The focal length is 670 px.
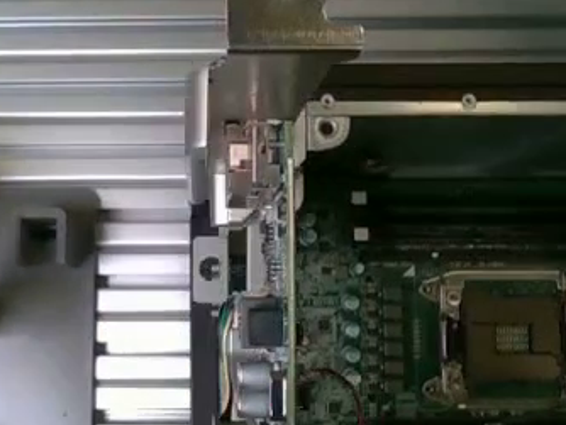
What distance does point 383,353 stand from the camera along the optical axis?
37.6cm

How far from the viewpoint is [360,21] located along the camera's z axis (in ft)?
1.437

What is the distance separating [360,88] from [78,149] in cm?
21.7

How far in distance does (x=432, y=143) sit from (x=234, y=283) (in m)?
0.112

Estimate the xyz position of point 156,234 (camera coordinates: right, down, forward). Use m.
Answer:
(-0.076, 0.013, 0.396)

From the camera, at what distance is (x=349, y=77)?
0.245m

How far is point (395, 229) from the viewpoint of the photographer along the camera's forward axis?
392mm

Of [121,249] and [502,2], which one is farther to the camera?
[502,2]

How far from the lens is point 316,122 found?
0.798ft

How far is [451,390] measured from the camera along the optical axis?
0.379 meters

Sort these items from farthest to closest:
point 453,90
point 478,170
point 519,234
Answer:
point 519,234 > point 478,170 > point 453,90

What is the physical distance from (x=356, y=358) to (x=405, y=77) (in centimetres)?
17.9

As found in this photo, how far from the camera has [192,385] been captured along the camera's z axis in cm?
36.9

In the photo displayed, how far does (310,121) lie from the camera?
0.243 m

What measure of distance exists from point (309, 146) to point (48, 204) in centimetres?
21.0

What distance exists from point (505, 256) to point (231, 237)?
0.689 ft

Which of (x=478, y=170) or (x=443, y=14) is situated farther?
(x=443, y=14)

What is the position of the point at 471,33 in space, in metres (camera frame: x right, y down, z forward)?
(0.116, -0.111, 0.444)

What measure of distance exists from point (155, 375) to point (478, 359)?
0.604 ft

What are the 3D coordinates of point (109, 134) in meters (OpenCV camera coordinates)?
(-0.107, -0.048, 0.404)

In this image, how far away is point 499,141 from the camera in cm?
30.1

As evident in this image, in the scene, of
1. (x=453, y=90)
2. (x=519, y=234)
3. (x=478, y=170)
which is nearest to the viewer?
(x=453, y=90)
